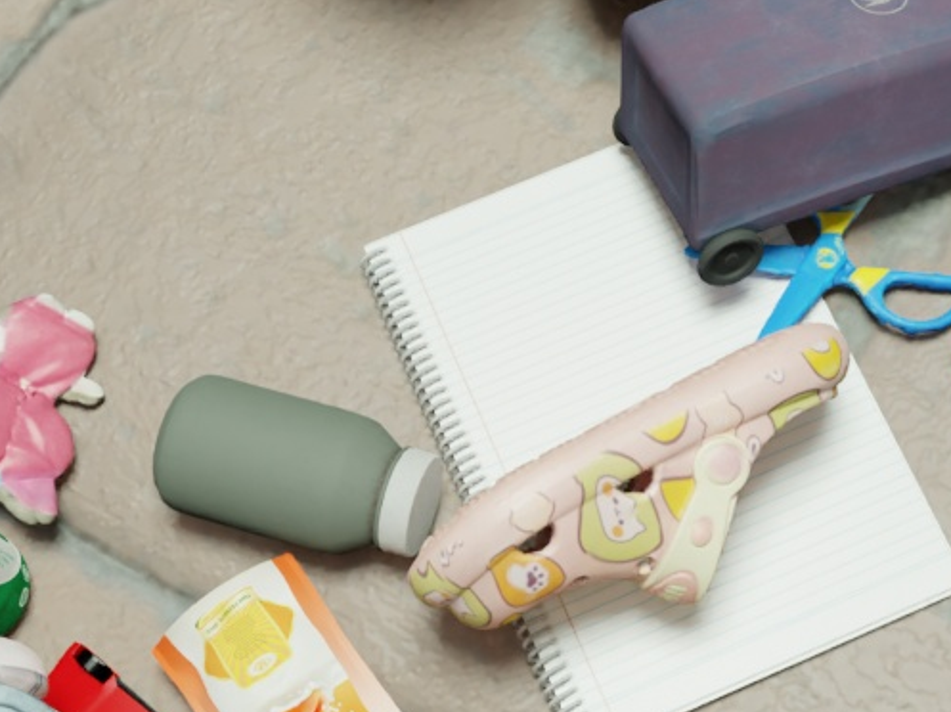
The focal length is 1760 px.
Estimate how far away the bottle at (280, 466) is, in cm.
72.0
